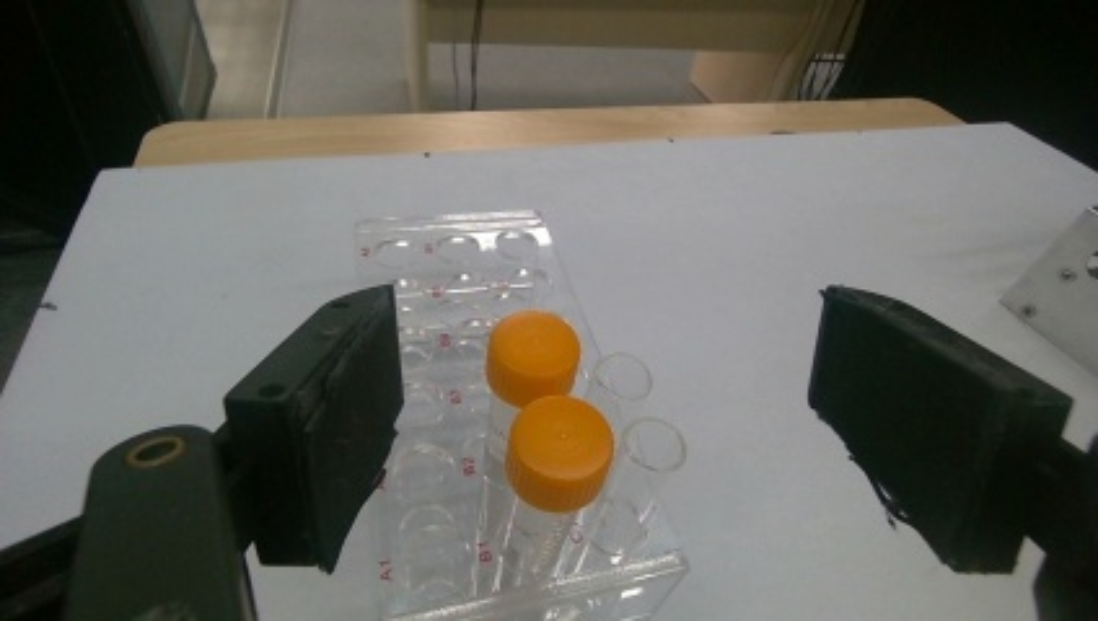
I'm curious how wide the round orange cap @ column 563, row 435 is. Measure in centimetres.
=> About 2.0 centimeters.
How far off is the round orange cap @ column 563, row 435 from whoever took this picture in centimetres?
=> About 11.0 centimeters.
